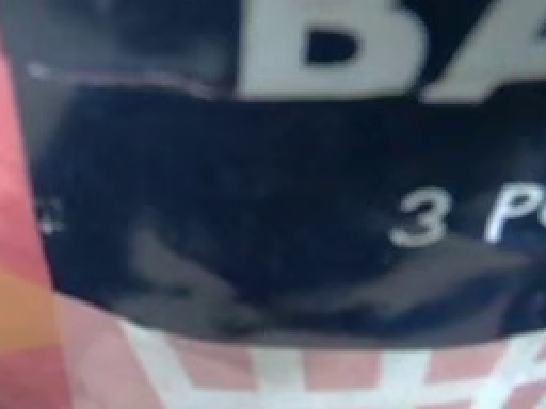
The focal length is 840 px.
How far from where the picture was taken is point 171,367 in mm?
54

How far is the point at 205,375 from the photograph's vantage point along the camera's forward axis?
0.176 ft

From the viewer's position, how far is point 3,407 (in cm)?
6.1

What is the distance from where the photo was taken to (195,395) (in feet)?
0.179

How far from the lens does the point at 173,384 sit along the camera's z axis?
54mm

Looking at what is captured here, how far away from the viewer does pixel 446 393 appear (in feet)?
0.186
